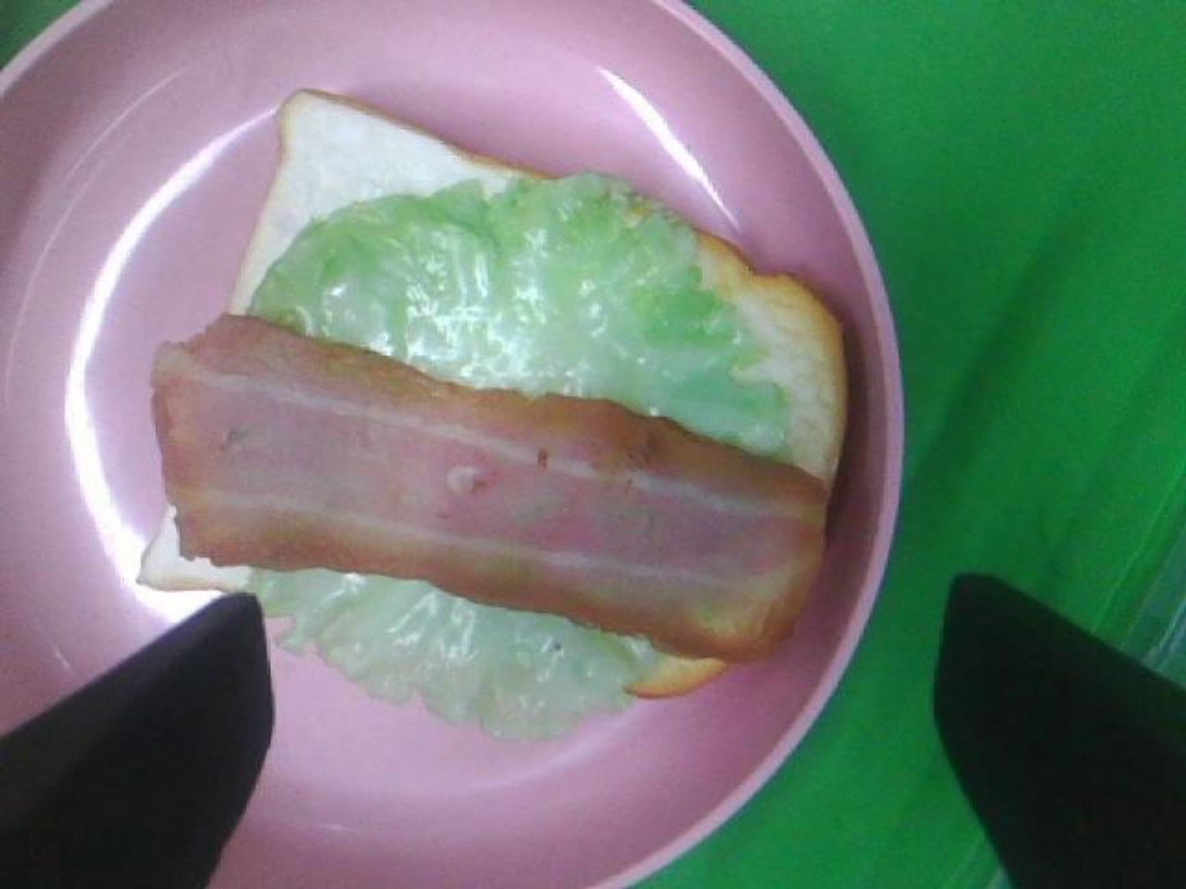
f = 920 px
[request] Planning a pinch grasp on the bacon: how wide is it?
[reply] 4.2 centimeters.
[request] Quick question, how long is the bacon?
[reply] 13.3 centimeters.
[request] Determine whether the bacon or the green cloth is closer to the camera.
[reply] The bacon.
